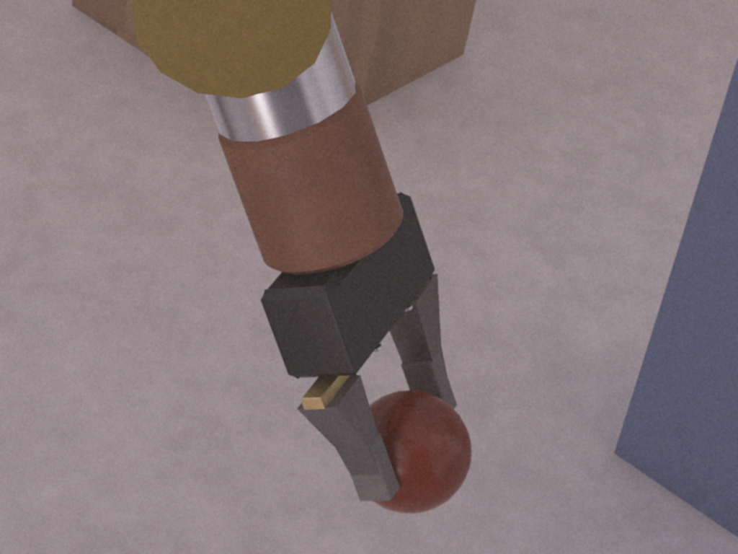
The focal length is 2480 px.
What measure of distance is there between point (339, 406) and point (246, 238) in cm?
231.7

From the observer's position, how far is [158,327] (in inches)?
126.17

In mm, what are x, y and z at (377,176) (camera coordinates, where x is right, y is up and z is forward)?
(4, 43, 1066)

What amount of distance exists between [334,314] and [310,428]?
205.2 centimetres

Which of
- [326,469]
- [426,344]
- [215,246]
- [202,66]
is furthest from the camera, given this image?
[215,246]

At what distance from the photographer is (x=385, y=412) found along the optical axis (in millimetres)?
1125

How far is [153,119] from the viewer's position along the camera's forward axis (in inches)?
140.13

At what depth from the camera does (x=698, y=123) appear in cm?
379.1

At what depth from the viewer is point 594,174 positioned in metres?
3.638

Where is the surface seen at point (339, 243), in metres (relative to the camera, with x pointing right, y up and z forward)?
(-0.012, 0.014, 1.061)

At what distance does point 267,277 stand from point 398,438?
7.261 feet

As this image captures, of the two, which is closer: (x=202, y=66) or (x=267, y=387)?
(x=202, y=66)

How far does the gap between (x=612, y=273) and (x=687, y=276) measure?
0.499 meters

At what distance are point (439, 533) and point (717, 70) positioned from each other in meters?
1.214

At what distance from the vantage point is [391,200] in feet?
3.529

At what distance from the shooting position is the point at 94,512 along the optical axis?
2.924 meters

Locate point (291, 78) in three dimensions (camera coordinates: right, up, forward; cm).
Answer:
(-3.2, 8.2, 102.4)

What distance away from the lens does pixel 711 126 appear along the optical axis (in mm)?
3791

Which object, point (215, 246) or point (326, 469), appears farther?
point (215, 246)

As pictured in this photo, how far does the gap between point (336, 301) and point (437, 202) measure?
246.6 centimetres

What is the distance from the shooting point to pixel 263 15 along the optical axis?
100.5cm

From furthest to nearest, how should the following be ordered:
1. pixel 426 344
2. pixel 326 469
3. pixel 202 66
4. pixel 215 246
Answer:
pixel 215 246 > pixel 326 469 > pixel 426 344 > pixel 202 66

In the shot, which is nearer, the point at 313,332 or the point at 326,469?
the point at 313,332
